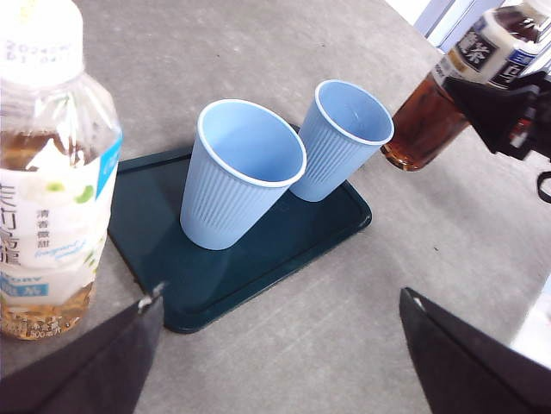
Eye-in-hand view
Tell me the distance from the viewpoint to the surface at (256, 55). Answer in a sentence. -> The camera is separated from the surface at (256, 55) by 0.555 metres.
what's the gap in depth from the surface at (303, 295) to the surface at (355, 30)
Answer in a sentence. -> Along the optical axis, the surface at (355, 30) is offset behind the surface at (303, 295) by 0.395 metres.
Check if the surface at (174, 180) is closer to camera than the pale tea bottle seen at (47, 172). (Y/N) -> N
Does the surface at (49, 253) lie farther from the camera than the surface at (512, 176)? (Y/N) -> N
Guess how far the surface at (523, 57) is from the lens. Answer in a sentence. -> From the look of it, the surface at (523, 57) is 0.341 metres from the camera.
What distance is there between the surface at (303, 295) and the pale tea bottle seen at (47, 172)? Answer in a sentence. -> The actual distance between the surface at (303, 295) and the pale tea bottle seen at (47, 172) is close to 0.253 metres.
